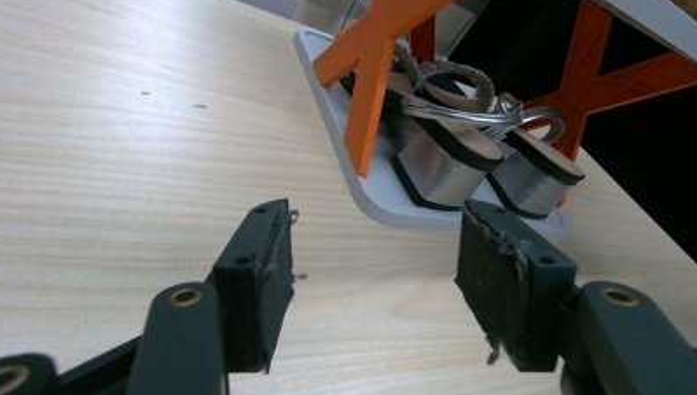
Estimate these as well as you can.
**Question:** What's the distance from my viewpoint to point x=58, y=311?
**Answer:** Close to 132 millimetres.

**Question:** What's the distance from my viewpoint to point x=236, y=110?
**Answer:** Close to 265 millimetres.

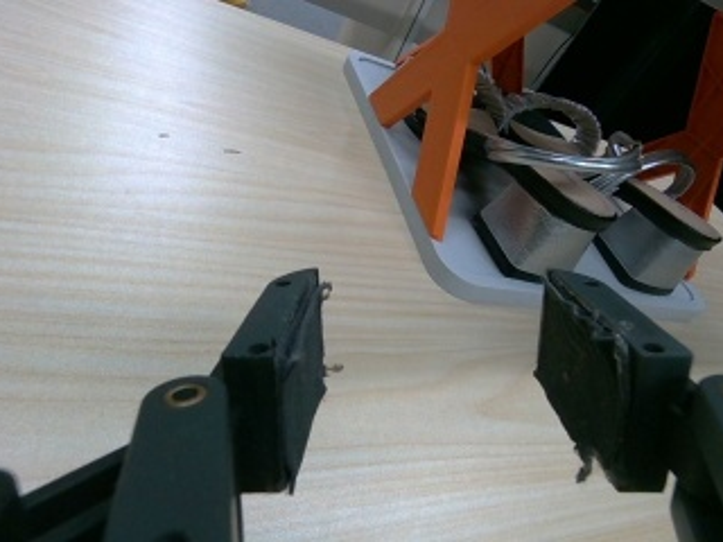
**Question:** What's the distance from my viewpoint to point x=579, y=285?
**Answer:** Close to 93 millimetres.

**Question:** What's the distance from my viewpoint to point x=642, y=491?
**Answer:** Close to 74 millimetres.

